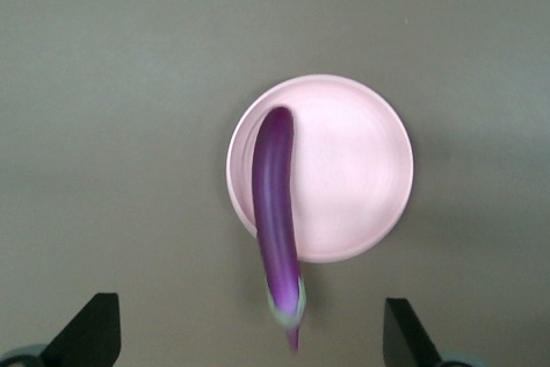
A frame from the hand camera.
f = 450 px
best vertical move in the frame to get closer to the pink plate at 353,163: up
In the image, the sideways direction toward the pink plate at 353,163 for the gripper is right.
